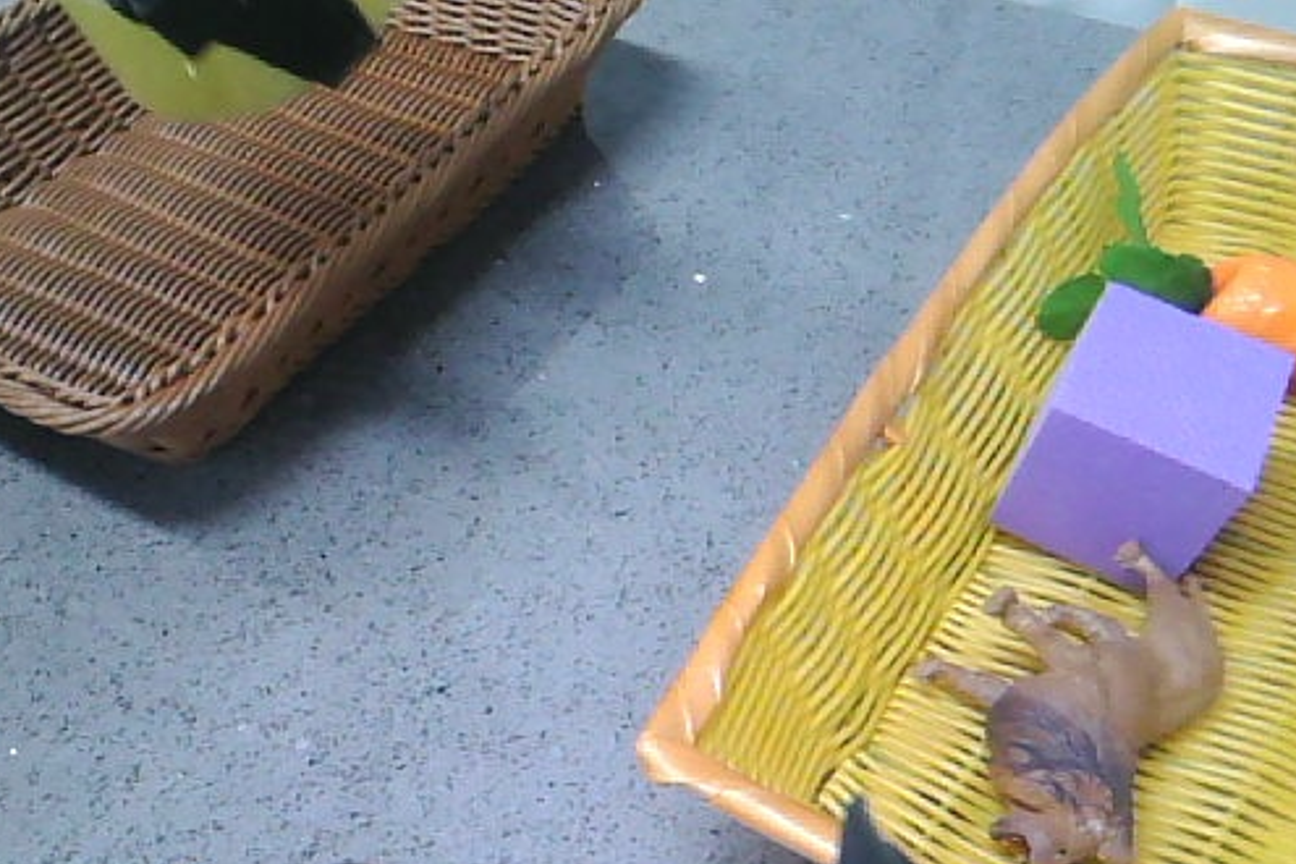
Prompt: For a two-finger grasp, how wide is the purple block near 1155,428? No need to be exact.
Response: Roughly 61 mm.

